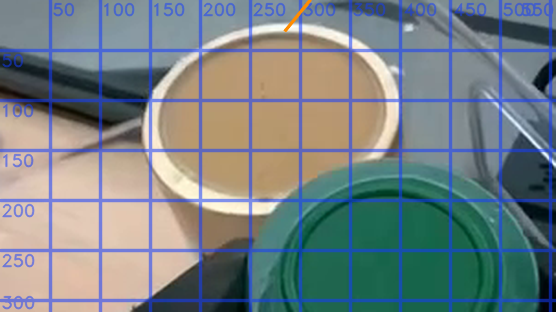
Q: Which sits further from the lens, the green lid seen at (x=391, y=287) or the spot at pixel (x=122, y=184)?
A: The spot at pixel (x=122, y=184).
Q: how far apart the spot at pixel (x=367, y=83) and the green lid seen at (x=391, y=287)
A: 6.0 cm.
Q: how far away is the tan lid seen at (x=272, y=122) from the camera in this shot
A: 13.1 cm.
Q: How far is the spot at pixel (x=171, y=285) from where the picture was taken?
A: 8.4 cm.
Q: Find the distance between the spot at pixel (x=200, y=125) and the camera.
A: 13.4 cm.
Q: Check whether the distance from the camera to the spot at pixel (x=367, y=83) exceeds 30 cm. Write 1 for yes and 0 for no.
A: 0
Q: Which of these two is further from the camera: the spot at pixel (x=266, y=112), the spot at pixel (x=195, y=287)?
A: The spot at pixel (x=266, y=112).
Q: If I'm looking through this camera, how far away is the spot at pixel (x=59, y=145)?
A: 29.7 cm.
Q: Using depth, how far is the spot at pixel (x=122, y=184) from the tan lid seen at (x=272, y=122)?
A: 16.3 cm.
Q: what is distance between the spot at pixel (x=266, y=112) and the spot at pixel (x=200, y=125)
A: 1.5 cm.
